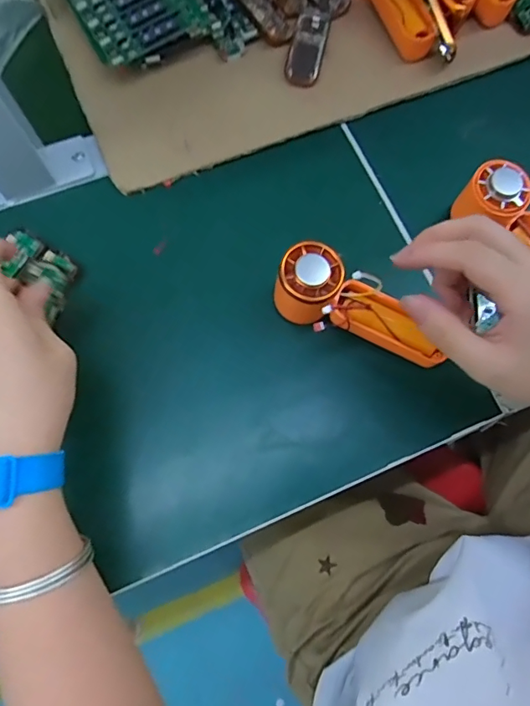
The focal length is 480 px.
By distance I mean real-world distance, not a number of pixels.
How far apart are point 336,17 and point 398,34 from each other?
0.064 meters

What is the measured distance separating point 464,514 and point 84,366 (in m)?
0.381

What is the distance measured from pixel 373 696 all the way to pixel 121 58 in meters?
0.458

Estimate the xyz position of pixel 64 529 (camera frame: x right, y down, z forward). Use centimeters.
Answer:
(-11.1, 9.9, 27.6)

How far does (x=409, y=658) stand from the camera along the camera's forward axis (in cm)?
22.5

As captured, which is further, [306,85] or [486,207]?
[306,85]

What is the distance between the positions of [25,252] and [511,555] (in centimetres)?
41.4

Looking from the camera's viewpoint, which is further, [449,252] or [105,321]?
[105,321]

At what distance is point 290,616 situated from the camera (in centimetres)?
43.8

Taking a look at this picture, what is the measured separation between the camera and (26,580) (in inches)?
9.73

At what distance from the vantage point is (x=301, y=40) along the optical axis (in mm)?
434

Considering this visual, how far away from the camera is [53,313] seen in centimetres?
31.7

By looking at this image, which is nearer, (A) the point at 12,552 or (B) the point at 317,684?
(A) the point at 12,552

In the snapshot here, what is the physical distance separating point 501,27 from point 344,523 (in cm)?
47.7

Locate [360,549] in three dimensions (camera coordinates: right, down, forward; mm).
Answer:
(89, 182, 435)

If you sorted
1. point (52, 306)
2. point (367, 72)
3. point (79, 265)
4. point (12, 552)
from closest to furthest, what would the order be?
point (12, 552)
point (52, 306)
point (79, 265)
point (367, 72)

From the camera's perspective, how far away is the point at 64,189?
1.284 feet

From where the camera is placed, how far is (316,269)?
320 millimetres

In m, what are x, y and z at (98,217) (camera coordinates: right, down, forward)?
(-0.126, -0.103, 0.380)

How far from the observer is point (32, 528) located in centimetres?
26.3

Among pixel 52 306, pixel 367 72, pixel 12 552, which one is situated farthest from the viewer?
pixel 367 72

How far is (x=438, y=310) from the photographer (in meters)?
0.261

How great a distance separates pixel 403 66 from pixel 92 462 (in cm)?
42.0
